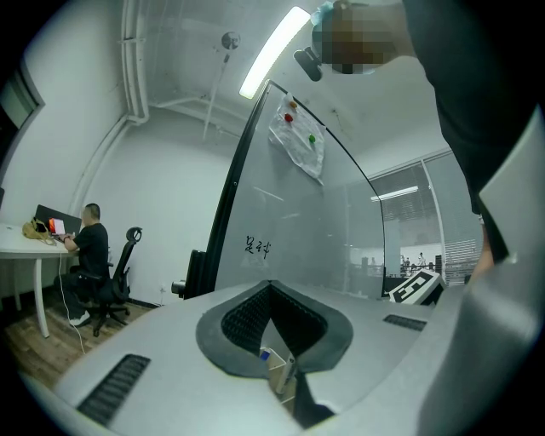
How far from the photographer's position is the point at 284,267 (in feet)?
0.785

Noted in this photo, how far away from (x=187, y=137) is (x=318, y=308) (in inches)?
111.49

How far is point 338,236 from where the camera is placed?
14.82 inches

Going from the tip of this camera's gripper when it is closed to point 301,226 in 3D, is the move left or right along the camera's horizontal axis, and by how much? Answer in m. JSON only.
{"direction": "right", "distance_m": 0.058}

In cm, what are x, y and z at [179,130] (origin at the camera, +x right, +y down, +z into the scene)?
(-167.9, -160.9, 178.8)

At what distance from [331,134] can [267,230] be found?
22.51 inches

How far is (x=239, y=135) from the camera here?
7.747 ft

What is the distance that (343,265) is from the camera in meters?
0.379

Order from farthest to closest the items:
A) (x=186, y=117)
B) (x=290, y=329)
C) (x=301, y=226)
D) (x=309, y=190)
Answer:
(x=186, y=117)
(x=309, y=190)
(x=301, y=226)
(x=290, y=329)

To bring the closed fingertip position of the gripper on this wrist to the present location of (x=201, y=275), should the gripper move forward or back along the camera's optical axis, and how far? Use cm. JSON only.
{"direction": "forward", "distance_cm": 4.1}

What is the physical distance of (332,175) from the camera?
41.1 centimetres

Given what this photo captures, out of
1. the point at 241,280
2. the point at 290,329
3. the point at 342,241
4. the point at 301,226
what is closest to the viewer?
the point at 290,329

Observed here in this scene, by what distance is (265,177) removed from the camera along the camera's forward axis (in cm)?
24.3

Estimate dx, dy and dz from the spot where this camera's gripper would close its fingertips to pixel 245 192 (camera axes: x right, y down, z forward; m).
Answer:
(-0.051, -0.097, 0.105)

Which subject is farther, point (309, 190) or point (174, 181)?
point (174, 181)

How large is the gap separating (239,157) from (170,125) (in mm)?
2804

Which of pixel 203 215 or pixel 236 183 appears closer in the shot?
pixel 236 183

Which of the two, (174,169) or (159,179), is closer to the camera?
(159,179)

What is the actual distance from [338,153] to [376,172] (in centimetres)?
172.8

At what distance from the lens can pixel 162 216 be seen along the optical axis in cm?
155.1

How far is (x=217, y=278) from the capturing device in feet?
0.555

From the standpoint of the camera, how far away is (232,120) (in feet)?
6.880

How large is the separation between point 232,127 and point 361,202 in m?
2.658

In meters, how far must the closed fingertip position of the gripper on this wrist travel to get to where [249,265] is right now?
0.102

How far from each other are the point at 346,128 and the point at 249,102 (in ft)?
6.457

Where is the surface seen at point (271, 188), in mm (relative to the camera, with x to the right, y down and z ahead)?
(0, -58, 248)

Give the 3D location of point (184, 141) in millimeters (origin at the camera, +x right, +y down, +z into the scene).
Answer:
(-1541, -1367, 1837)
